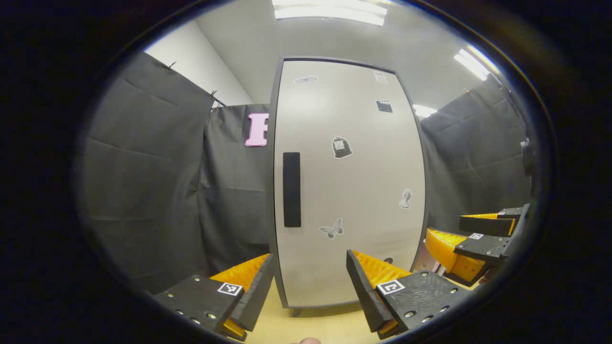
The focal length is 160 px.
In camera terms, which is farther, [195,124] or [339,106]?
[195,124]

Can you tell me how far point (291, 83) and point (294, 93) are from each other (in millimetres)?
40

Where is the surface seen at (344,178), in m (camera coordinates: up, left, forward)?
(-0.010, -0.074, 0.289)

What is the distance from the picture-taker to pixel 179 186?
683 mm

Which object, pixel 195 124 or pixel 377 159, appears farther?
pixel 195 124

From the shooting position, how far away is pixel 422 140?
296 millimetres

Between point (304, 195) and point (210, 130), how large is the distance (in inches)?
42.34

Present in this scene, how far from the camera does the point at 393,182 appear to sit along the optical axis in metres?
0.291

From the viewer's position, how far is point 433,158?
0.731 meters

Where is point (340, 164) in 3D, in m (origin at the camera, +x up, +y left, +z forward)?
(0.022, -0.068, 0.292)

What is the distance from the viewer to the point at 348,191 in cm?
28.8

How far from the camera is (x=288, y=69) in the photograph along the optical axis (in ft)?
1.024

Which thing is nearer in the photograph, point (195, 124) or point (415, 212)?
point (415, 212)

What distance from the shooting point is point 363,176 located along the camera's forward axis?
0.290 m

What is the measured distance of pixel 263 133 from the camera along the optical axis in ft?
3.582

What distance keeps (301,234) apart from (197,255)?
0.924m

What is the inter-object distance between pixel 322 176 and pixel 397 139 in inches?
7.95

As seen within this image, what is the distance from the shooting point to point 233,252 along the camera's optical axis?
816mm

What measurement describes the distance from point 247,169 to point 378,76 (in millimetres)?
944

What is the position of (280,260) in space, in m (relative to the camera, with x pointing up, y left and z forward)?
(-0.208, 0.053, 0.275)

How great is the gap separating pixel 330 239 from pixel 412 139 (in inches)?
12.68
